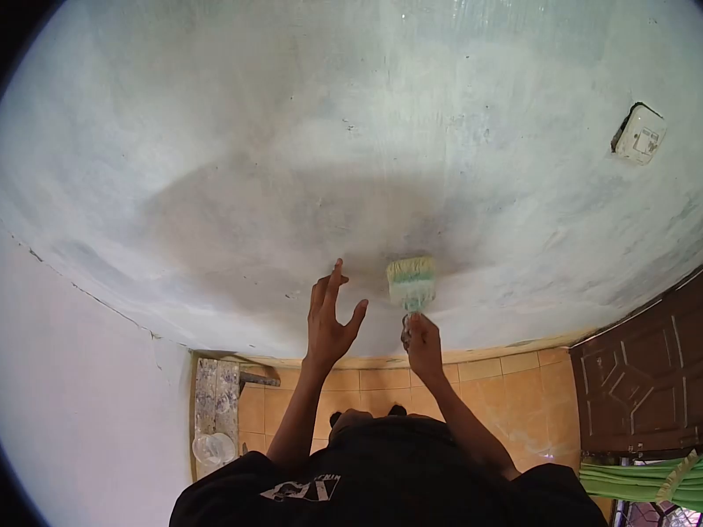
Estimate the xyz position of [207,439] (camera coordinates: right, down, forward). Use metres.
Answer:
(-0.675, 0.769, 0.896)

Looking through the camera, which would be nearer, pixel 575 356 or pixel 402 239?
pixel 402 239

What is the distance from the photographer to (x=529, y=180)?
0.258m

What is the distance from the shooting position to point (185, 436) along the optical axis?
96.5 centimetres

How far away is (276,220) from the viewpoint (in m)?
0.344

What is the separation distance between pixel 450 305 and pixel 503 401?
4.051 ft

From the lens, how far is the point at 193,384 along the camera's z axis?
3.880ft

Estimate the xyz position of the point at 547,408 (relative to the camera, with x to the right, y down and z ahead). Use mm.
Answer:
(1217, 924, 1190)

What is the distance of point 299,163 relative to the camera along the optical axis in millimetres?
263

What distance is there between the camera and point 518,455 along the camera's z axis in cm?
107.4

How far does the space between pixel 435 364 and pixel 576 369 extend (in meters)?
1.669

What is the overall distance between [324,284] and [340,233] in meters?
0.091

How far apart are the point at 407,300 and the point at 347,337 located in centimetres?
11.2

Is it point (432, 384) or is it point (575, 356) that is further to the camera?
point (575, 356)

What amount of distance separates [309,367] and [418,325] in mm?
189

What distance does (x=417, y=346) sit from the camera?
413 millimetres

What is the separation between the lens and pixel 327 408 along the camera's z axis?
140.4cm

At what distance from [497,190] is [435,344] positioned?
0.269 meters

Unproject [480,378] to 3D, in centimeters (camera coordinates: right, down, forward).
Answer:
(76.4, 69.4, 139.1)

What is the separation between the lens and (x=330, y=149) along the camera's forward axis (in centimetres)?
24.7
